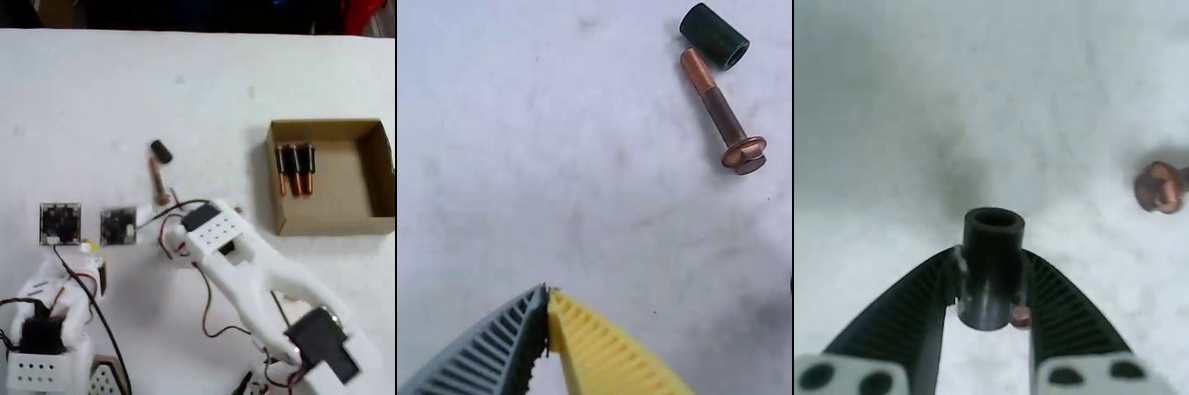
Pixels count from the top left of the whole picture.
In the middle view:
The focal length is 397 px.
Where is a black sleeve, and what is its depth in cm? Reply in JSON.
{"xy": [713, 36], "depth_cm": 20.3}
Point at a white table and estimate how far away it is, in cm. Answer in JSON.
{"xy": [449, 159], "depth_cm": 19.0}
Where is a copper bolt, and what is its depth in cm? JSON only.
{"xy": [723, 109], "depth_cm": 19.1}
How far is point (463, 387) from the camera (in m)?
0.08
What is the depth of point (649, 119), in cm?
19.6
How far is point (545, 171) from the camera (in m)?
0.19
